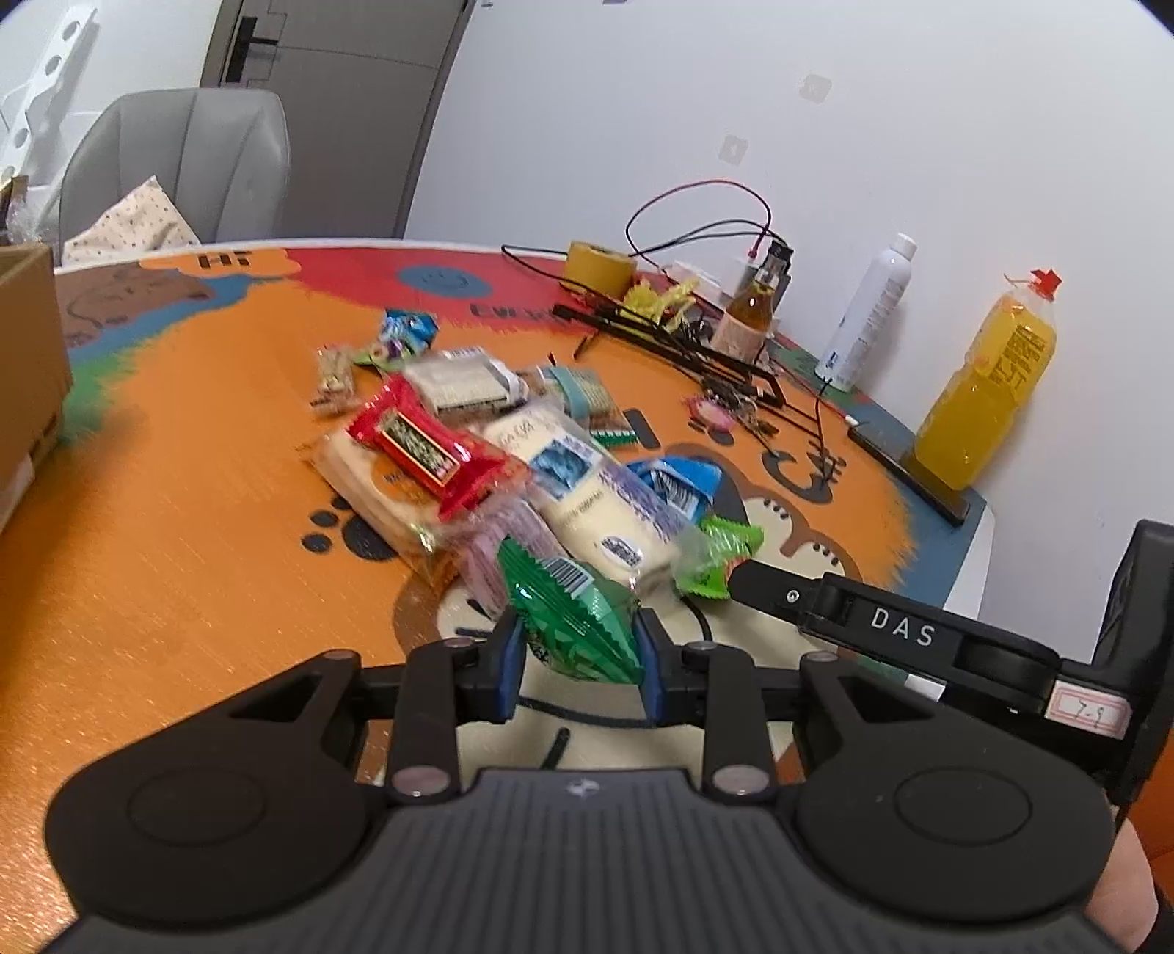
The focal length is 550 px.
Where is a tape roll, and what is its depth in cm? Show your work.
Location: (609, 273)
Edge pixels: (566, 259), (632, 281)
Size in the image = √((632 - 566)² + (281 - 259)²) = 70 px
Actual size ≈ 7.9 cm
Depth = focal length × actual size / size in the image = 550 × 7.9 / 70 = 62.1 cm
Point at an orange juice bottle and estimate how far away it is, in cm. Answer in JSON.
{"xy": [968, 422], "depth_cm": 53.1}
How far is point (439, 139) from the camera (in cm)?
162.6
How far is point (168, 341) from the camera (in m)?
0.282
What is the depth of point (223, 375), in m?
0.276
